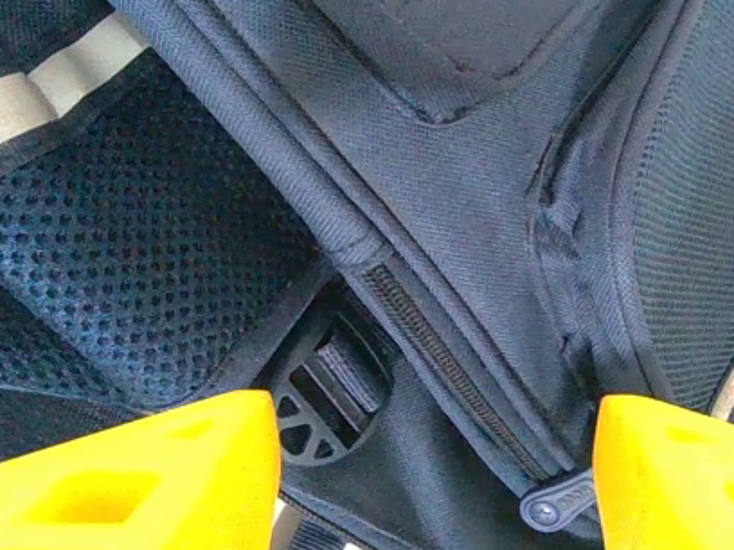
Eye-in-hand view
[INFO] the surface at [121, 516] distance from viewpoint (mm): 79
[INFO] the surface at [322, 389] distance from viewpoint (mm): 175
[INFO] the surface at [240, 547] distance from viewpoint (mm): 84
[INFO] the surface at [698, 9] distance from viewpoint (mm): 178
